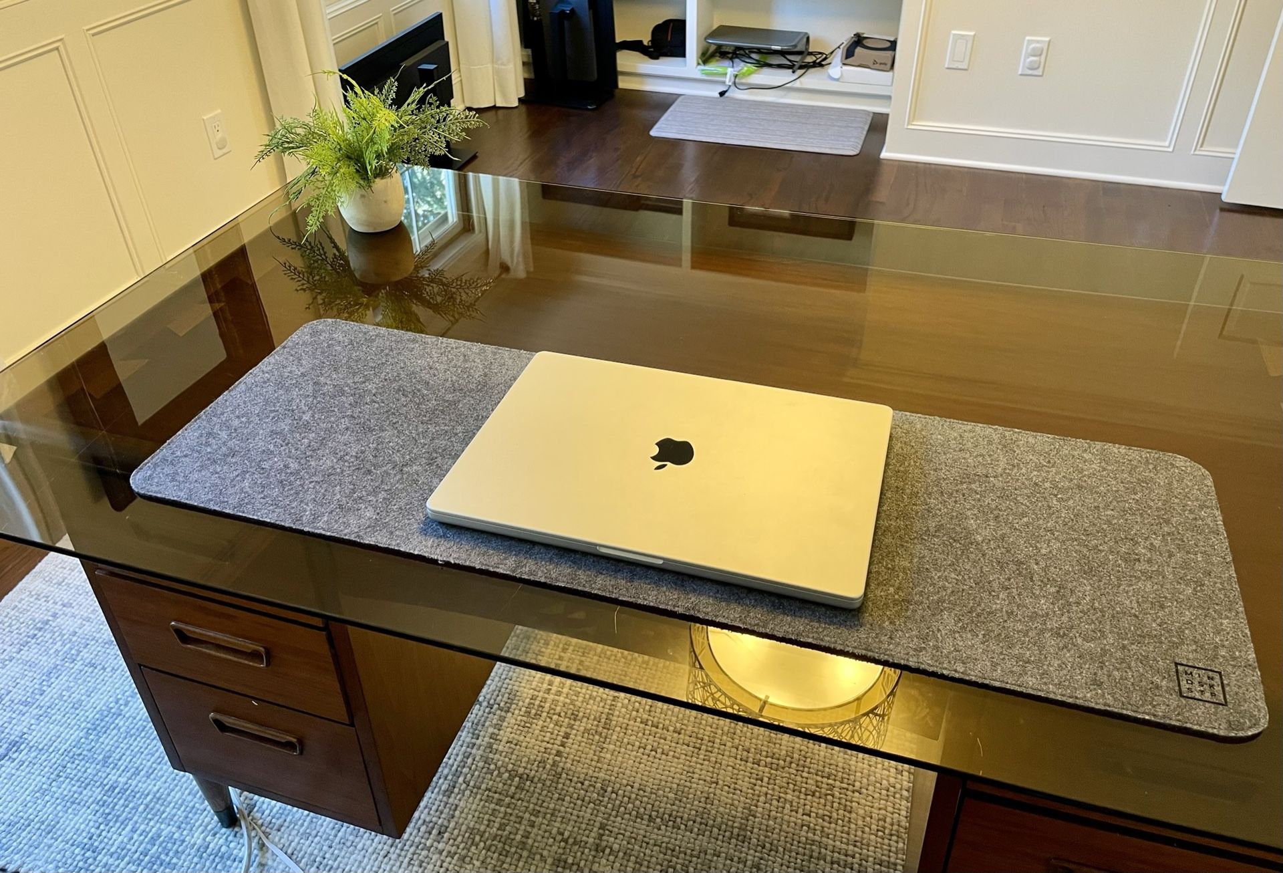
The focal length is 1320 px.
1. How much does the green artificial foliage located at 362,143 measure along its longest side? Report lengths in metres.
0.27 meters.
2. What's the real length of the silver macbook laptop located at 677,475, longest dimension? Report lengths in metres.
0.37 meters.
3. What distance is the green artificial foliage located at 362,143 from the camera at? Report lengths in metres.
1.57 meters.
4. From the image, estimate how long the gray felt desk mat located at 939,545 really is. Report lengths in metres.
0.94 meters.
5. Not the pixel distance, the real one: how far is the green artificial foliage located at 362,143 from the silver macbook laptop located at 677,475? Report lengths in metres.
0.66 meters.
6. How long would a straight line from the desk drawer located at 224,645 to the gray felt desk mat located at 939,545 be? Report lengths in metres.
0.72 meters.
